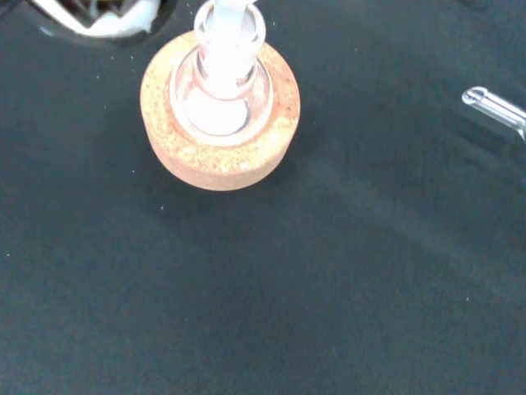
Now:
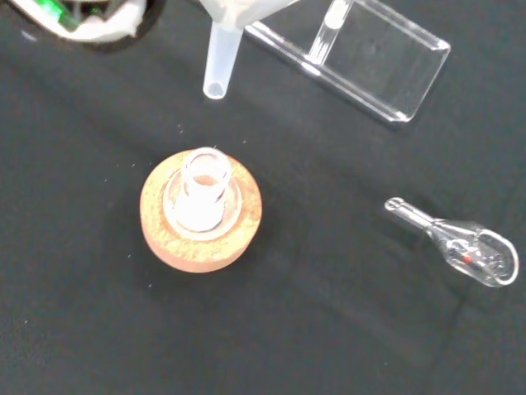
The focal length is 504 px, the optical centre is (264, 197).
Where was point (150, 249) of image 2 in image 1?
[159, 160]
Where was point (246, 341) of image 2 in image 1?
[287, 274]
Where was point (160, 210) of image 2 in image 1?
[168, 108]
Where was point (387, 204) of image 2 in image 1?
[465, 97]
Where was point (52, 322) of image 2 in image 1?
[40, 255]
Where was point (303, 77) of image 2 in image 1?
out of view
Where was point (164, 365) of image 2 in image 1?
[183, 305]
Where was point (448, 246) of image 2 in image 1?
out of view
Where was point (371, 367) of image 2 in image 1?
[448, 303]
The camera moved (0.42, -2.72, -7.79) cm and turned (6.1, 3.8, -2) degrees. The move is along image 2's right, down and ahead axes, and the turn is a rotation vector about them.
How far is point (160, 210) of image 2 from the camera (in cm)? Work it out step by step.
In image 1: (168, 108)
Lens distortion: small
With the camera's turn undone = (168, 108) rotated by (-6.1, -3.8, 2) degrees = (137, 158)
Shift in y = 158 - 210 = -52 px
Pixels from centre = 158 - 197 = -39 px
Depth = (focal length * move down - pixels from centre * move ahead) / shift = (504 * (-2.72) - (-39) * (-7.79)) / (-52) = (-1370.88 - 303.81) / (-52) = -1674.69 / (-52) = 32.2 cm
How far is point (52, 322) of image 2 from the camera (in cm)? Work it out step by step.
In image 1: (40, 255)
Lens distortion: small
With the camera's turn undone = (40, 255) rotated by (-6.1, -3.8, 2) degrees = (-9, 304)
Shift in x = -9 - 52 = -61 px
Pixels from centre = -9 - 264 = -273 px
Depth = (focal length * move right - pixels from centre * move ahead) / shift = (504 * 0.42 - (-273) * (-7.79)) / (-61) = (211.68 - 2126.67) / (-61) = -1914.99 / (-61) = 31.4 cm
